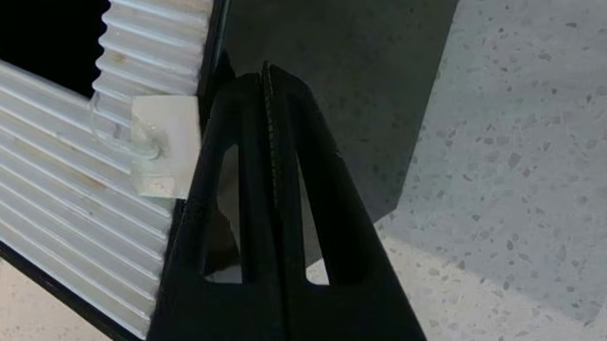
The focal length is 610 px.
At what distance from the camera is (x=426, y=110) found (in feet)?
0.833

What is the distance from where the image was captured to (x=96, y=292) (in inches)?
5.52

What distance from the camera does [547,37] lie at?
0.751 feet

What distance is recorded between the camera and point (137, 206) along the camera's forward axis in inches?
5.15

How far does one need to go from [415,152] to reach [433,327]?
0.073 meters

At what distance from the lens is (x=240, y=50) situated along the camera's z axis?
0.124 m

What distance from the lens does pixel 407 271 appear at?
0.888 ft

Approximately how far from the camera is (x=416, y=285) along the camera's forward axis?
0.270 meters

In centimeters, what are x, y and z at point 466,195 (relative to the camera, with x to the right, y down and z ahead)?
(6.3, 0.9, 25.3)

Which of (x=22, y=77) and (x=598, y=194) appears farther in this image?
(x=598, y=194)

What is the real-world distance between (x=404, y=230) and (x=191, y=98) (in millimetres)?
167

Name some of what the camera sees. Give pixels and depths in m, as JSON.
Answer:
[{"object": "small pale square tag", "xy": [164, 144], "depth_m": 0.122}]

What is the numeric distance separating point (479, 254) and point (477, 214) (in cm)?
1.6

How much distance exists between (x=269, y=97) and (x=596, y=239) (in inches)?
6.57

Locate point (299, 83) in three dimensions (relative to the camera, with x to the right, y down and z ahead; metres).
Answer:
(-0.001, -0.016, 0.116)

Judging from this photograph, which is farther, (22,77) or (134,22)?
(22,77)

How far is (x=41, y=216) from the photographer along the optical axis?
0.147m

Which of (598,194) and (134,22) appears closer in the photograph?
(134,22)
